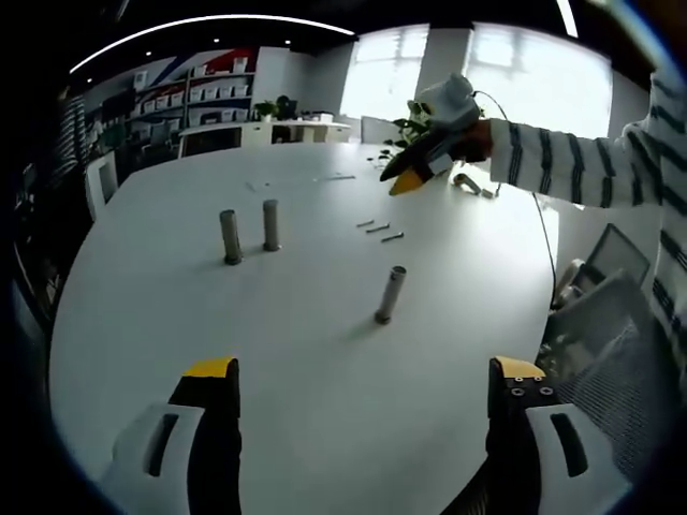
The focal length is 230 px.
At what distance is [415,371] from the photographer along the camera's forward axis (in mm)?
184

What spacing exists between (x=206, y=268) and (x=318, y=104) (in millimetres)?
5244

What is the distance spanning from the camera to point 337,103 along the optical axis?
145.05 inches

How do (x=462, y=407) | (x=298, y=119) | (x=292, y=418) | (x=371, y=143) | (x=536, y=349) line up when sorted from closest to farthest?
(x=292, y=418)
(x=462, y=407)
(x=536, y=349)
(x=371, y=143)
(x=298, y=119)

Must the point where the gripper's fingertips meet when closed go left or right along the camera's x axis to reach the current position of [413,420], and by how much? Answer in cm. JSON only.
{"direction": "right", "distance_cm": 4.0}

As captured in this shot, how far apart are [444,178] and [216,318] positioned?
910 mm

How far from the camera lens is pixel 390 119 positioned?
2969 millimetres

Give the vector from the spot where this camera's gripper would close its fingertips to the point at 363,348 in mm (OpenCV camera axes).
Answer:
(0, 20, 82)

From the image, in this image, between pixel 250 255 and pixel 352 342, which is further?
pixel 250 255

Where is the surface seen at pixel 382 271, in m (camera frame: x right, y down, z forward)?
(0.030, 0.013, 0.292)

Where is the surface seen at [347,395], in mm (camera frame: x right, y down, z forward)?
(-9, 106, 158)

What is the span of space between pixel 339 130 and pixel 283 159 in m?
2.77

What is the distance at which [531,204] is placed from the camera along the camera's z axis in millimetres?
1096

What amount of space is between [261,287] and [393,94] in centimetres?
365.9

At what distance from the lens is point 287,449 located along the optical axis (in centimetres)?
11.3

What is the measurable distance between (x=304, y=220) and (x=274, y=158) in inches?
19.05

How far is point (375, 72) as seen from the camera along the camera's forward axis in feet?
9.20

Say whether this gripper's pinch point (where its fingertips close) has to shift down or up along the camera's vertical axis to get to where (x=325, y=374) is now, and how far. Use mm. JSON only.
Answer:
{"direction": "down", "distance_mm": 35}

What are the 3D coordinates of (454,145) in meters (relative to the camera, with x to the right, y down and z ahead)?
(0.131, -0.160, 0.262)

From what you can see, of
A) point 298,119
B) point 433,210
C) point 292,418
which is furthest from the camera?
point 298,119

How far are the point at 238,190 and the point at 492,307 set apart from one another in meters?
0.53

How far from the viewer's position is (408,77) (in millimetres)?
2436

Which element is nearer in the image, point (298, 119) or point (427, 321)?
point (427, 321)

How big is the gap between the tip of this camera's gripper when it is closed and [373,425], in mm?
71

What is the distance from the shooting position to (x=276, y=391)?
14.9 centimetres

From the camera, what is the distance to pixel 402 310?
244mm

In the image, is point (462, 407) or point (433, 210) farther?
point (433, 210)
